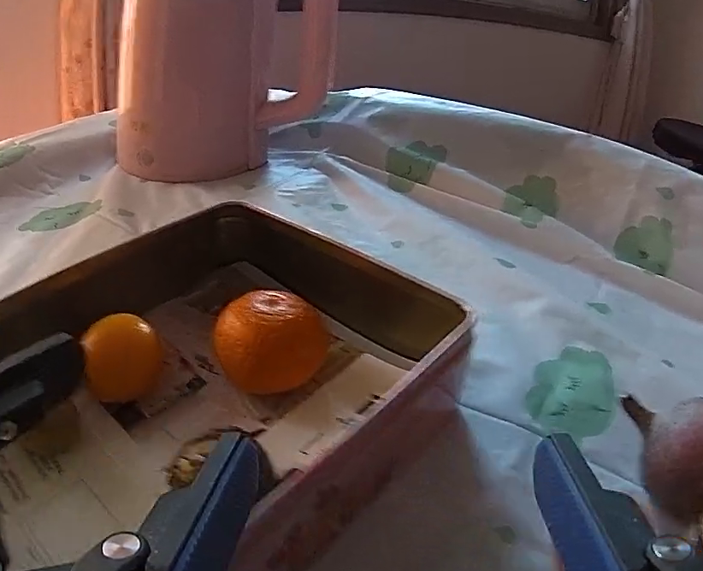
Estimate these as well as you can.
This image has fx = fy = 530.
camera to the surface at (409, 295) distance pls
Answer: 0.216 metres
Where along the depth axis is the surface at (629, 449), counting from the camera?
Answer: 0.194 metres
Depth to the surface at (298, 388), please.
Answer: 0.220 metres
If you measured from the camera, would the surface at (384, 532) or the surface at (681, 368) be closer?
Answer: the surface at (384, 532)
